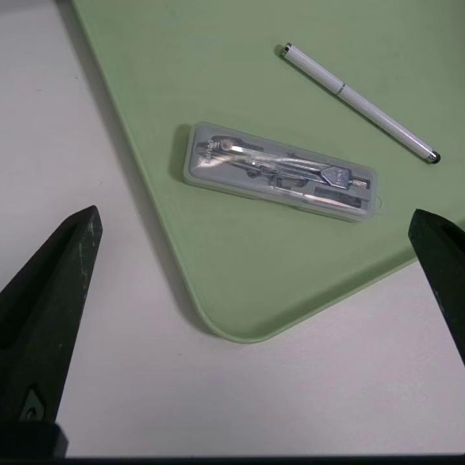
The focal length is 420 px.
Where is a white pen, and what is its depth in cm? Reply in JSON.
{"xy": [298, 59], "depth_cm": 27.0}
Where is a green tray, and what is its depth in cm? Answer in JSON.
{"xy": [459, 63], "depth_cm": 32.4}
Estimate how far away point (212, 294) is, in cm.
24.2
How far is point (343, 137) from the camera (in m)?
0.282
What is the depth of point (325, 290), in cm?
26.6
